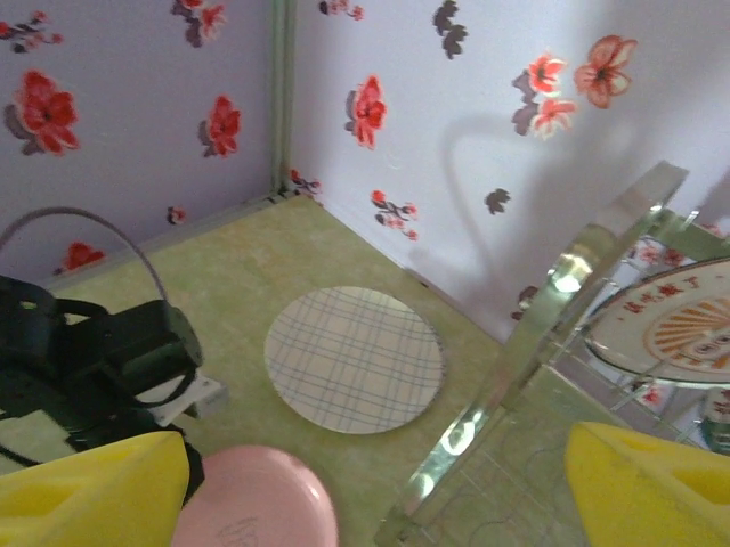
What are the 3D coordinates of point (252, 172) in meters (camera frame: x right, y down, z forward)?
(-0.239, -0.211, 0.919)

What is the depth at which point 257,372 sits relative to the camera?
0.620 metres

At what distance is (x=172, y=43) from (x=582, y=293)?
0.682 metres

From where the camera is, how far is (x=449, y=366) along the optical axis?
67.5 cm

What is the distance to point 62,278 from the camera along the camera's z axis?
2.324 ft

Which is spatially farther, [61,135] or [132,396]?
[61,135]

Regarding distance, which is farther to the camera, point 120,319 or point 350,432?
point 350,432

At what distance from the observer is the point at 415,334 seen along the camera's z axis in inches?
27.03

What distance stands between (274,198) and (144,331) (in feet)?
2.101

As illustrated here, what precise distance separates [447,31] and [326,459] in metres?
0.566

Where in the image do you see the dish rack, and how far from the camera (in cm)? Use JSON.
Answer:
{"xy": [536, 329], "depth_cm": 28.3}

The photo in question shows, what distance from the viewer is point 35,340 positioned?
0.976 feet

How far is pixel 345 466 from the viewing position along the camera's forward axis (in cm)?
54.4

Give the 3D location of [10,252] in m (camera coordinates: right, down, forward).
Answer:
(-0.547, -0.034, 0.672)

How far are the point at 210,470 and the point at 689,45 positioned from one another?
659mm

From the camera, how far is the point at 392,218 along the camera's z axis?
2.571ft

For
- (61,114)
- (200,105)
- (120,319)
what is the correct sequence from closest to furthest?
1. (120,319)
2. (61,114)
3. (200,105)

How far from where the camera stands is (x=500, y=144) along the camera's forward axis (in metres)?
0.585
